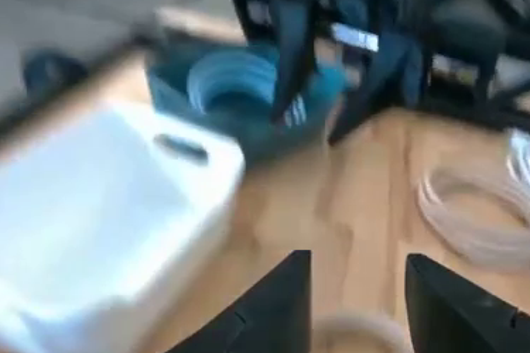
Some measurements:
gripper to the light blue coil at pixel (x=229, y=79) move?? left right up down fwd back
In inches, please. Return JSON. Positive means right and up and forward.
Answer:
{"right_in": -4.2, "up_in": 0.0, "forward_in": 16.3}
